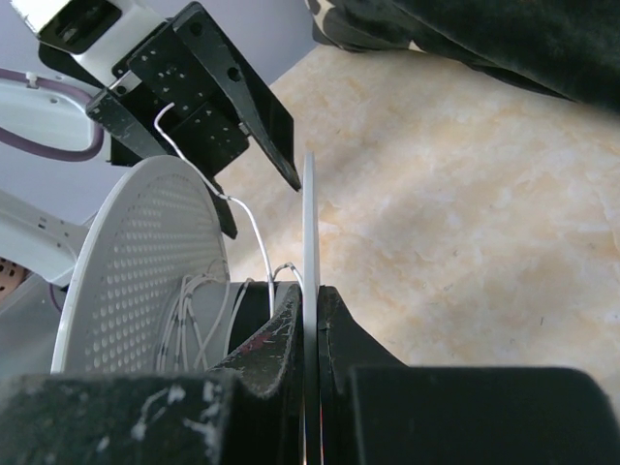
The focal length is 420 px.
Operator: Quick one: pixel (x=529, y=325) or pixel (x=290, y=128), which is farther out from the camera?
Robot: That would be pixel (x=529, y=325).
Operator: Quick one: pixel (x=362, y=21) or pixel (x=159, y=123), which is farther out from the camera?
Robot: That would be pixel (x=362, y=21).
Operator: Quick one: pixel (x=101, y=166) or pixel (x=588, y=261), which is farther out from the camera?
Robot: That would be pixel (x=101, y=166).
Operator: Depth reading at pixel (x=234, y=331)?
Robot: About 175 millimeters.
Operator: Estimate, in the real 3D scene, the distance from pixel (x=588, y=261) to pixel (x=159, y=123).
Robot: Approximately 376 millimeters.
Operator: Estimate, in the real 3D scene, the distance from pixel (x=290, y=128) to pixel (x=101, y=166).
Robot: 615 millimeters
